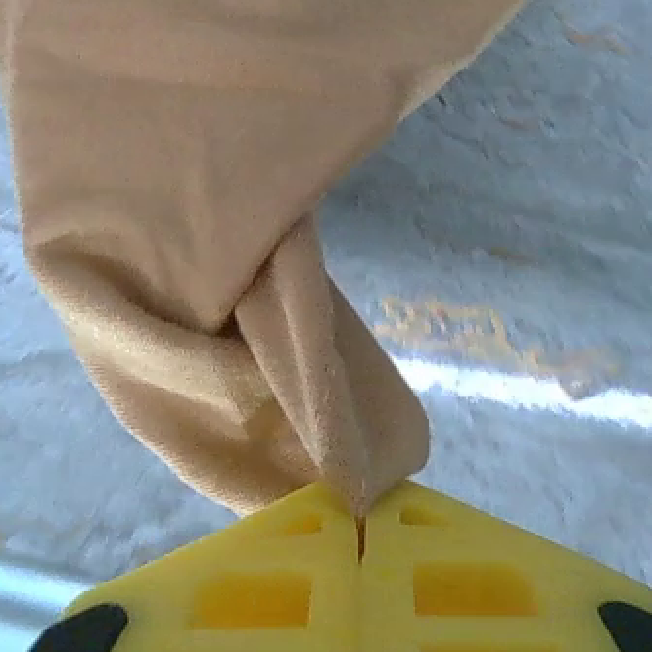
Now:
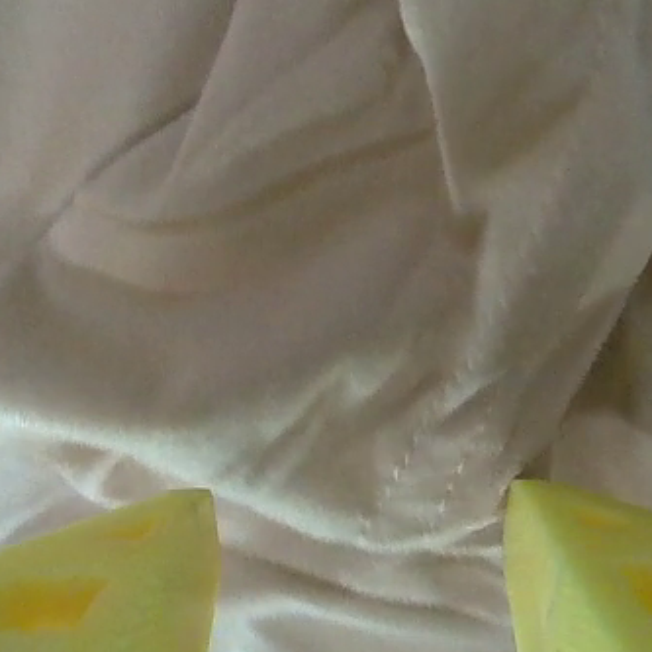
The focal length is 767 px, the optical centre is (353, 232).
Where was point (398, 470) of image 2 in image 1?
out of view
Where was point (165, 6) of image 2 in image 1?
out of view
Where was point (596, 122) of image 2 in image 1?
out of view
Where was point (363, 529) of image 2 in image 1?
out of view
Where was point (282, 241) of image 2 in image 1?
out of view
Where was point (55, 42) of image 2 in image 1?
out of view
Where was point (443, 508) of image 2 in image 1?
out of view
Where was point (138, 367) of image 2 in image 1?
out of view
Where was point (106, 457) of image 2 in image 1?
out of view
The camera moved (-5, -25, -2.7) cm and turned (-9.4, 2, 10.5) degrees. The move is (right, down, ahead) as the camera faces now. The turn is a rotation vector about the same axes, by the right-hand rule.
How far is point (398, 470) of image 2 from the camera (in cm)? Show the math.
In image 1: out of view, so can't triangulate
Depth ≈ 10.9 cm
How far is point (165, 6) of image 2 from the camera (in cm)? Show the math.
In image 1: out of view, so can't triangulate
Depth ≈ 10.6 cm
